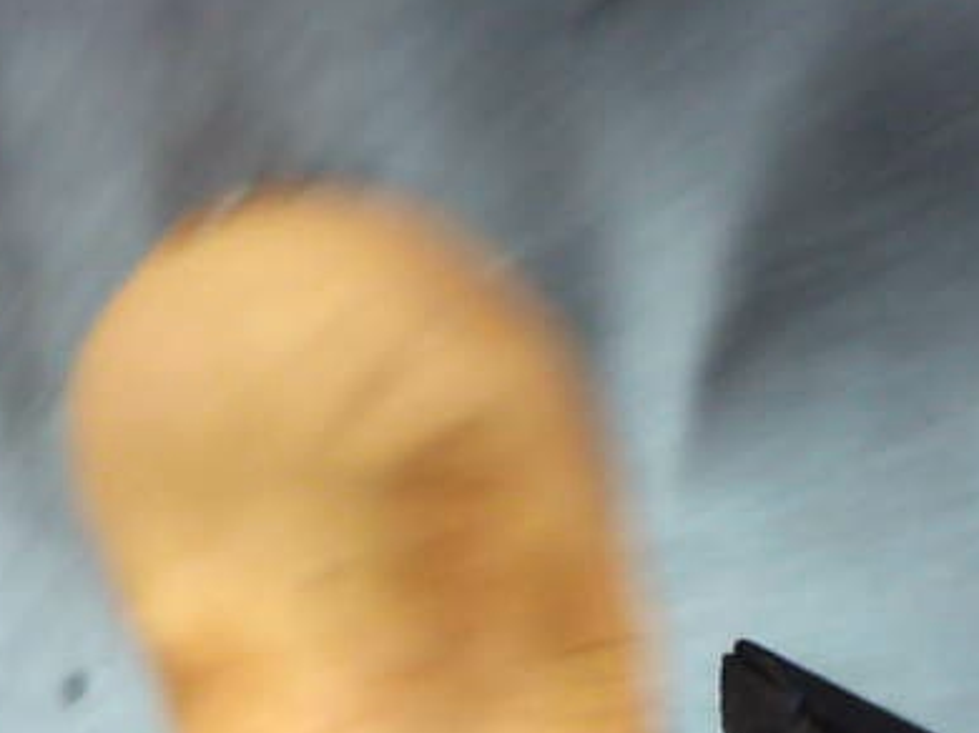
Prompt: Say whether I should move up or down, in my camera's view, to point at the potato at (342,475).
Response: up

